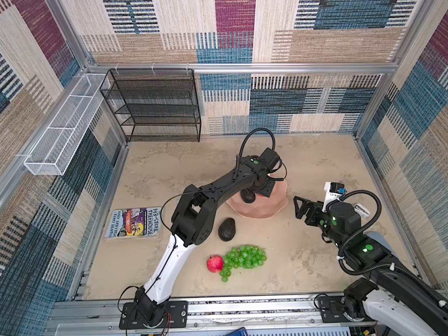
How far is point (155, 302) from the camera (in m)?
0.636
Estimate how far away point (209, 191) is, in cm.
60.8
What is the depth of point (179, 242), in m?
0.608
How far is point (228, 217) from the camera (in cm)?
94.5
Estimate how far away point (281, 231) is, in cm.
92.8
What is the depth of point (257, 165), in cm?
73.2
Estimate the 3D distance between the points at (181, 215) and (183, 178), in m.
0.473
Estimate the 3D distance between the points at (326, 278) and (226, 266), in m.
0.335
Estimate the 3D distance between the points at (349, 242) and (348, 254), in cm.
3.3
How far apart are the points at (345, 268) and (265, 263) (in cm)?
31.1
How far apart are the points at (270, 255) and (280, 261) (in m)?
0.039
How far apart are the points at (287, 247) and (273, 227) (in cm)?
9.0
